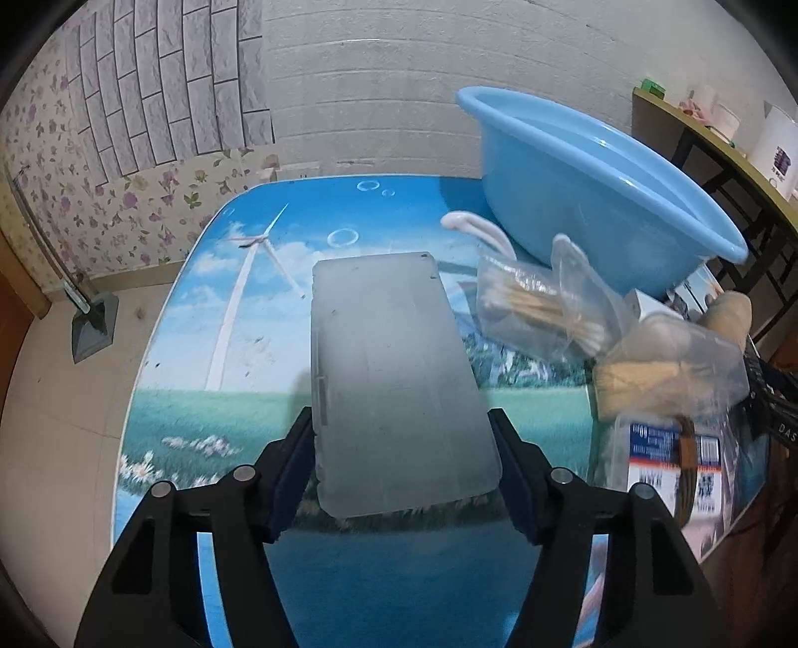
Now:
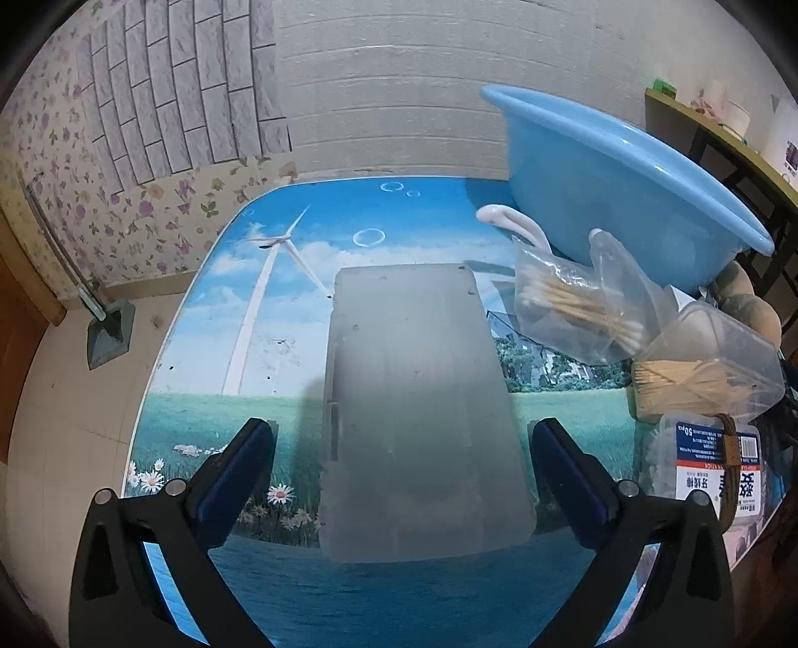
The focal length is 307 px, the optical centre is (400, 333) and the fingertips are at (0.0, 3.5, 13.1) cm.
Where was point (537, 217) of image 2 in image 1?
[504, 219]
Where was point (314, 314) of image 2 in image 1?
[288, 314]
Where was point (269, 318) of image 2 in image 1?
[247, 317]
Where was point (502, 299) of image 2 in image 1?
[467, 300]
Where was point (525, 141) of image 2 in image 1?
[496, 147]
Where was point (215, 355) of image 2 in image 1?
[198, 352]
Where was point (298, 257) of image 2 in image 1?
[275, 257]
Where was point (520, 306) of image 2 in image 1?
[482, 308]
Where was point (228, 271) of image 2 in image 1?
[209, 271]
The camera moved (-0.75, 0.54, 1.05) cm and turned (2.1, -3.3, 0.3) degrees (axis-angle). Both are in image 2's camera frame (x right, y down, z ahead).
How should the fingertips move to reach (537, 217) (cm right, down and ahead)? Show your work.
Same point in image 1: (504, 219)
Lens distortion: too large to triangulate
Depth by eye ≈ 17.8 cm
Right of the camera ≈ 9.0 cm
Down from the camera ≈ -7.7 cm
Offset = (right, down, depth) - fingertips = (9.0, -7.7, 17.8) - (0.0, 3.5, 13.1) = (9.0, -11.2, 4.7) cm
Between the fingers? no
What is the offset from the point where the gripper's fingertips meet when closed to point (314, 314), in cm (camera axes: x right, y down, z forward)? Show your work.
Same point in image 1: (288, 314)
Lens distortion: small
Without the rotation = (288, 314) rotated by (-2.1, 3.3, -0.3) degrees = (308, 326)
Shift in y = 326 - 314 = 12 px
Pixels from centre = 326 - 333 = -7 px
Depth = (focal length * move down - pixels from centre * move ahead) / shift = (307 * 0.54 - (-7) * 1.05) / 12 = (165.78 - (-7.35)) / 12 = 173.13 / 12 = 14.4 cm
Right of the camera ≈ -4.2 cm
Down from the camera ≈ -0.9 cm
Offset = (right, down, depth) - fingertips = (-4.2, -0.9, 14.4) - (0.0, 3.5, 13.1) = (-4.2, -4.4, 1.3) cm
Between the fingers? no
